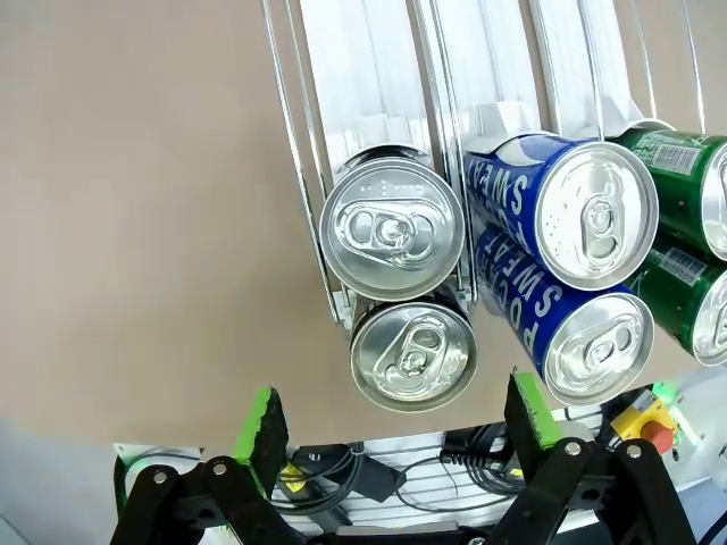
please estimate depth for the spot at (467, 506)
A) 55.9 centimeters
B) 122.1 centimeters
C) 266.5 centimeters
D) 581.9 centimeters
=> A
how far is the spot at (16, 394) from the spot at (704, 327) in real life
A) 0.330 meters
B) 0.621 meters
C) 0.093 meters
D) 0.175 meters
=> B
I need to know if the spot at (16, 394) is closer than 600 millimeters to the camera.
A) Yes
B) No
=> A
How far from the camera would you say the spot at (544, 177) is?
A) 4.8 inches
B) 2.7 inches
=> A
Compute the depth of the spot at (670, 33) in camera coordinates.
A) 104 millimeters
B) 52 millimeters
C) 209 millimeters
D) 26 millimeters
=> C
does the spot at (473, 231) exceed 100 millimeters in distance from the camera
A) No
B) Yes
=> B
